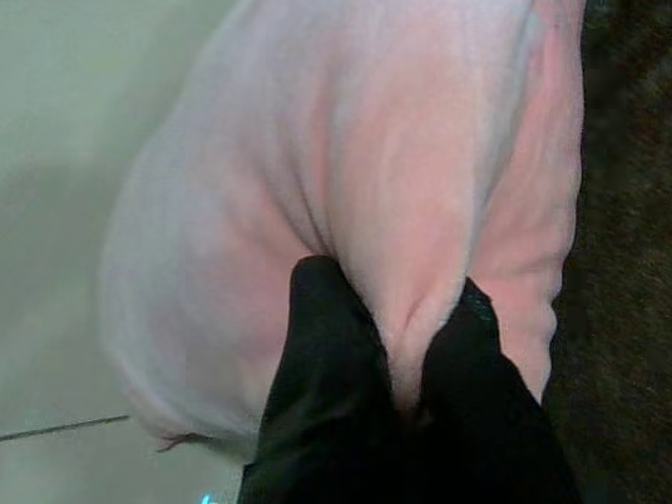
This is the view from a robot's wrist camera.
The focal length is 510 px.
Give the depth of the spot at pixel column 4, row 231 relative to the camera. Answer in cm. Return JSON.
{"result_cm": 41.8}
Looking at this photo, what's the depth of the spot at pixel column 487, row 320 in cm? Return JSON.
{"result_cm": 6.6}
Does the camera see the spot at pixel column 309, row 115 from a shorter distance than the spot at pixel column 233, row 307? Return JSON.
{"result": true}
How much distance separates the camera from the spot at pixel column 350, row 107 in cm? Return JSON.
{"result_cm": 7.8}
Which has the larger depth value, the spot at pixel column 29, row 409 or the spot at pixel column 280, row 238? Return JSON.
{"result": "spot at pixel column 29, row 409"}
